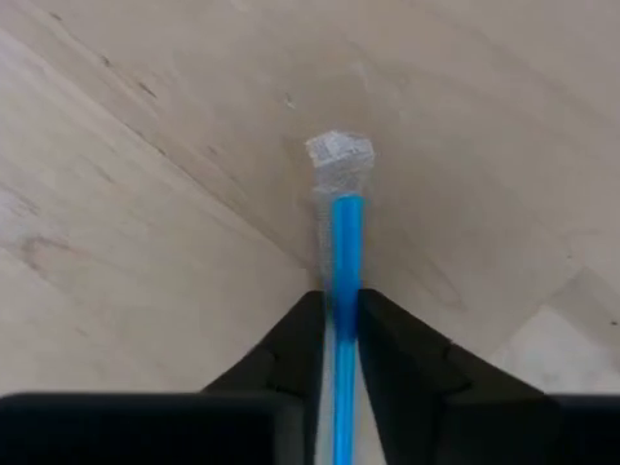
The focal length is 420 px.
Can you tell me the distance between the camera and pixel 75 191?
3.74 inches

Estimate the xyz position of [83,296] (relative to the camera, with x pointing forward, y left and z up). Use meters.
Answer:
(0.103, 0.057, -0.016)

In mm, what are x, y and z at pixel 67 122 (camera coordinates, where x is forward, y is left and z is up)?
(91, 54, 25)

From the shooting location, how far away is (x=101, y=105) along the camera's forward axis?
0.090m

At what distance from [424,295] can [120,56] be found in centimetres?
8.8

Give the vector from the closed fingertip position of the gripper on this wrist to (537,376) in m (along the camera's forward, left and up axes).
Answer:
(0.003, -0.054, -0.019)

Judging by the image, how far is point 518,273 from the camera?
0.339 ft

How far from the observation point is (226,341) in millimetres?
107

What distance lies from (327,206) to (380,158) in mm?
16

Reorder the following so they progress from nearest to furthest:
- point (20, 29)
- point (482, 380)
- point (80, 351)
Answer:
point (482, 380)
point (20, 29)
point (80, 351)

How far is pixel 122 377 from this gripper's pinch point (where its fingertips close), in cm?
6.1

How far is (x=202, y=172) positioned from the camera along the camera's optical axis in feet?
0.310

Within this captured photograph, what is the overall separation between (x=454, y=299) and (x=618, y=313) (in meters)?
0.042

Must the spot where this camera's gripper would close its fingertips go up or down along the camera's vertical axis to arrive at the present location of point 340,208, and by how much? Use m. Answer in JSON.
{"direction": "up", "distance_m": 0.025}

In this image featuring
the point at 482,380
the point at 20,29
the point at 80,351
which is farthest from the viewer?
the point at 80,351

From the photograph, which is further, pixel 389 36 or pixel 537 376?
pixel 537 376

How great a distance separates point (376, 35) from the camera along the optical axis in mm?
87

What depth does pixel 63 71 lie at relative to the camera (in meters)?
0.088

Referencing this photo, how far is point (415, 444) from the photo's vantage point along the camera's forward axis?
67 mm

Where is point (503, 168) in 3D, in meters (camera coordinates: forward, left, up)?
(0.096, -0.044, 0.014)

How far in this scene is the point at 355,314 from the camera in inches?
4.12

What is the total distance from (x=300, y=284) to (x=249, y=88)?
0.047 metres

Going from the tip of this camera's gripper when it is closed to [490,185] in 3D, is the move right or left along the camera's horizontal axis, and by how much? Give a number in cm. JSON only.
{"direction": "right", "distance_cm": 3.4}

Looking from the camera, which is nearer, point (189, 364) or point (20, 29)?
point (20, 29)

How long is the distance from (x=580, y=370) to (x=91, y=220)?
0.428 ft

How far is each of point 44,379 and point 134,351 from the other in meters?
0.027

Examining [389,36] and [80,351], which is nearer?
[389,36]
